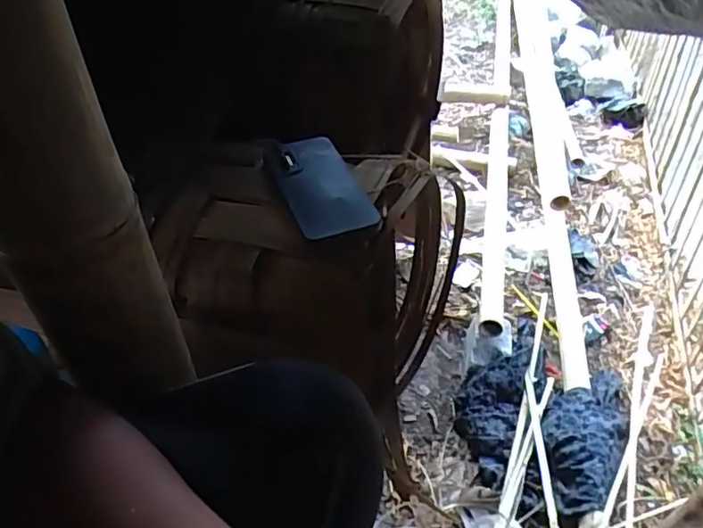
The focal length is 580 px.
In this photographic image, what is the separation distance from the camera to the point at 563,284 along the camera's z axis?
6.635ft

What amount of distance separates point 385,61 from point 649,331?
1390mm

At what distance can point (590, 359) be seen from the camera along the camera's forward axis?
5.733ft

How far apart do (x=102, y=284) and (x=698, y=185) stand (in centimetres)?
219.8

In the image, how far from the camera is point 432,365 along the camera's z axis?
5.560 feet

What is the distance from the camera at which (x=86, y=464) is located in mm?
305

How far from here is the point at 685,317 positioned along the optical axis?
1856 millimetres

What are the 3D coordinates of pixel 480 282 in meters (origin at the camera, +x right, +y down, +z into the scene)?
(0.439, 0.062, 1.984)

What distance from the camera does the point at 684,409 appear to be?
159.7 cm

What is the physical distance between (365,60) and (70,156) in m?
0.707

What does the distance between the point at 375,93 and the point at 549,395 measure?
3.226 feet

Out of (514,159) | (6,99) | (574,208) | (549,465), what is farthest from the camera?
(514,159)

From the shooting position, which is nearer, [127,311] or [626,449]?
[127,311]

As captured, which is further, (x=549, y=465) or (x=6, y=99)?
(x=549, y=465)

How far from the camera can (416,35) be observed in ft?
3.100

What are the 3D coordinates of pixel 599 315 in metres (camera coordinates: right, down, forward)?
(0.806, 0.166, 1.888)

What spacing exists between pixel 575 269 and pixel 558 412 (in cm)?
76.4

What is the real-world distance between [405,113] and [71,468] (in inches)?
36.79

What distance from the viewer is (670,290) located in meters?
1.993

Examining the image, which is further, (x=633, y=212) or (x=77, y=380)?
(x=633, y=212)

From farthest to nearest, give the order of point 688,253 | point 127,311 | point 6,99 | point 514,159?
point 514,159, point 688,253, point 127,311, point 6,99

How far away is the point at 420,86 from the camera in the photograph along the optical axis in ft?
3.435

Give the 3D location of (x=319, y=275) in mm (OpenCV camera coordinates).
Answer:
(-30, 11, 550)
